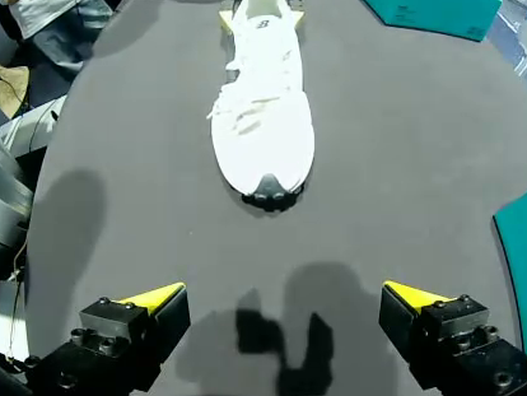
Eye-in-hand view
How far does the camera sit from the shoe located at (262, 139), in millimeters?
Roughly 249 mm
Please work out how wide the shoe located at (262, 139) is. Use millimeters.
Roughly 88 mm
